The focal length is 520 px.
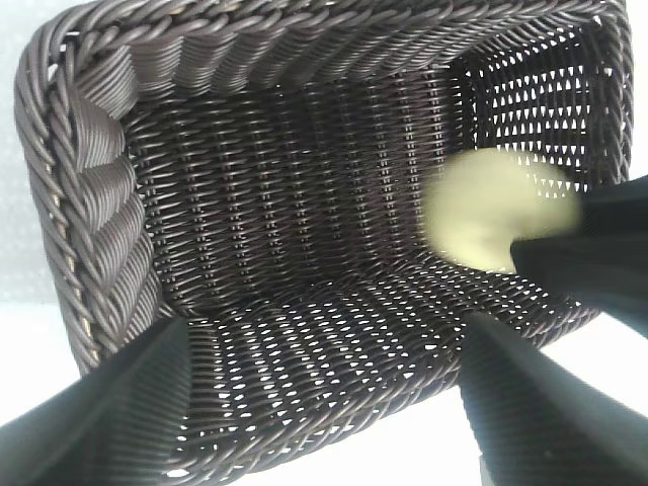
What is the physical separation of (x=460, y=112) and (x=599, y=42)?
96 mm

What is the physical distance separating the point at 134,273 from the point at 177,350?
13.6 centimetres

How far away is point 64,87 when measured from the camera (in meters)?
0.168

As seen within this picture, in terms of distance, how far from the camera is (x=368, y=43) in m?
0.239

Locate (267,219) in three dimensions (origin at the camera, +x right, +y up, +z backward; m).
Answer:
(-0.036, 0.006, -0.304)

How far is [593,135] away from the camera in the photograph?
0.290m

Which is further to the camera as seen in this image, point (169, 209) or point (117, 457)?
point (169, 209)

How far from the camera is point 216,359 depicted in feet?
0.890

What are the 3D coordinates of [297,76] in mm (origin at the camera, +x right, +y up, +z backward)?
(-18, 82, -280)

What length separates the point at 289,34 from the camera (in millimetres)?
204

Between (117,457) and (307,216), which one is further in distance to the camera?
(307,216)

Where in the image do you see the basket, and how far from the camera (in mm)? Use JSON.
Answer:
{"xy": [91, 203], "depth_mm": 184}

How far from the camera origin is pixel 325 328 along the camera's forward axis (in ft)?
0.957

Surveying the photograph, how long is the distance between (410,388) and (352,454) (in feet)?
0.480

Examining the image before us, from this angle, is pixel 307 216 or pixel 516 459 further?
pixel 307 216

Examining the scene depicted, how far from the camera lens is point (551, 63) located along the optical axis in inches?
11.71

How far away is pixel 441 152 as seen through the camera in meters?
0.351

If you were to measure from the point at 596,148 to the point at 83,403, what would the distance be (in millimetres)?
290
